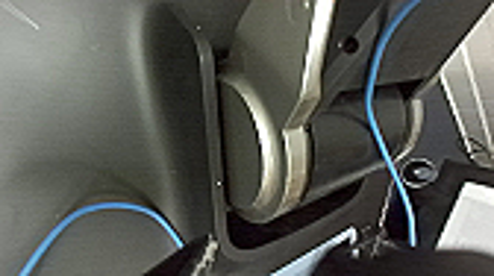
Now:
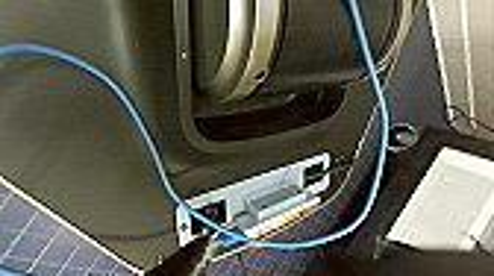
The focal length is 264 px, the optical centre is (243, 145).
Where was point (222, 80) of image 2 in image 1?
[256, 210]
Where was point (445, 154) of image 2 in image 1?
[469, 189]
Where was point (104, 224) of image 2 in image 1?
out of view
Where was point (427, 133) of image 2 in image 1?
[447, 168]
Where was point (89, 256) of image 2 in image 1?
out of view
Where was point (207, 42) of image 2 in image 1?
[240, 175]
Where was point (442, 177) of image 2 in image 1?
[470, 213]
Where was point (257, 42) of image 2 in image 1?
[290, 187]
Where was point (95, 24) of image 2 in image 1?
[137, 163]
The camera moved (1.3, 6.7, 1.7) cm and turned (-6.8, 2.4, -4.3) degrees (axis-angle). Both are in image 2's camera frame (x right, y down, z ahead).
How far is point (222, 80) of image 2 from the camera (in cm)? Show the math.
Same point in image 1: (256, 210)
Lens distortion: small
Corrected for the turn = (256, 210) rotated by (6.8, -2.4, 4.3) degrees = (241, 178)
Parallax in y = 178 - 80 = 98 px
Pixels from centre = 178 - 145 = 33 px
Depth = (focal length × move down - pixels from centre × move ahead) / parallax = (264 × 6.7 - 33 × 1.7) / 98 = (1768.8 - 56.1) / 98 = 1712.7 / 98 = 17.5 cm
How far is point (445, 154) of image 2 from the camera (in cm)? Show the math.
Same point in image 1: (469, 189)
Lens distortion: small
Corrected for the turn = (469, 189) rotated by (6.8, -2.4, 4.3) degrees = (445, 172)
Parallax in y = 172 - 154 = 18 px
Pixels from centre = 172 - 145 = 27 px
Depth = (focal length × move down - pixels from centre × move ahead) / parallax = (264 × 6.7 - 27 × 1.7) / 18 = (1768.8 - 45.9) / 18 = 1722.9 / 18 = 95.7 cm
